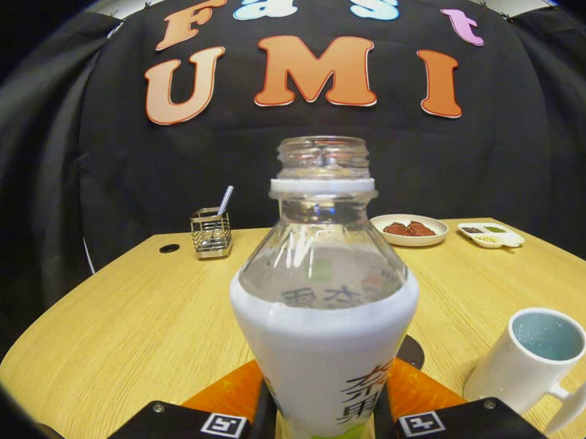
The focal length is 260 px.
Q1. How far is it from the small divided dish located at <491, 234> over to the tabletop located at <129, 345>? Tell me briefly.
A1. Estimated: 734 mm.

Q2. How far off is the plate located at <409, 228> from whoever took this picture? Tell me briefly.
A2. Around 548 mm.

Q3. Distance of the small divided dish located at <491, 234> from the lens? Tell me briefly.
A3. That's 483 mm.

Q4. Estimate how far the orange coaster located at <422, 392> lies from the bottle located at <324, 321> in the physical scene. Tell me briefly.
A4. My estimate is 71 mm.

Q5. From the camera's point of view, is the bottle located at <324, 321> or the tabletop located at <129, 345> farther away? Tell me briefly.
A5. The more distant is the tabletop.

